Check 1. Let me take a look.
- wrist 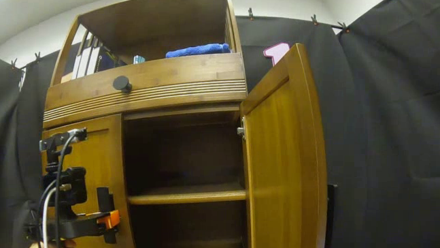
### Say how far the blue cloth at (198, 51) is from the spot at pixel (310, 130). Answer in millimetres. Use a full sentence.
Measured in 3D, the distance from the blue cloth at (198, 51) to the spot at pixel (310, 130) is 483 mm.

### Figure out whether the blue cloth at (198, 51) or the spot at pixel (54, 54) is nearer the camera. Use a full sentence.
Out of the spot at pixel (54, 54) and the blue cloth at (198, 51), closest to the camera is the blue cloth at (198, 51).

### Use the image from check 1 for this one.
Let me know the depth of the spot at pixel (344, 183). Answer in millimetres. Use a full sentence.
Seen from the camera, the spot at pixel (344, 183) lies at a depth of 904 mm.

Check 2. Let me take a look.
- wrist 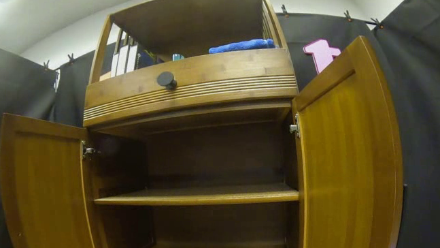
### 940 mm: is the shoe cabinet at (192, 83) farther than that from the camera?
No.

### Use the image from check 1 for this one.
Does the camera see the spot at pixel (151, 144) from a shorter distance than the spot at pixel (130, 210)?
No.

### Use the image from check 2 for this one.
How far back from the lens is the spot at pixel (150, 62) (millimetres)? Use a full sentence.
The camera is separated from the spot at pixel (150, 62) by 749 mm.

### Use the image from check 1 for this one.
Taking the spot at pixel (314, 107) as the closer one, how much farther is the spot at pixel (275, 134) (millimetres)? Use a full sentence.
Subtracting the depth of the spot at pixel (314, 107) from that of the spot at pixel (275, 134) gives 112 mm.

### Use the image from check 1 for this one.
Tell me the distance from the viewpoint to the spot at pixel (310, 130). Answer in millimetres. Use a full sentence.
The distance between the camera and the spot at pixel (310, 130) comes out to 201 mm.

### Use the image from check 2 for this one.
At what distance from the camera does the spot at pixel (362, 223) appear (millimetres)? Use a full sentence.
The spot at pixel (362, 223) lies at roughly 183 mm from the camera.

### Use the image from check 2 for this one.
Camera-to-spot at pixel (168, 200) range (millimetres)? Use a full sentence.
The spot at pixel (168, 200) lies at roughly 485 mm from the camera.

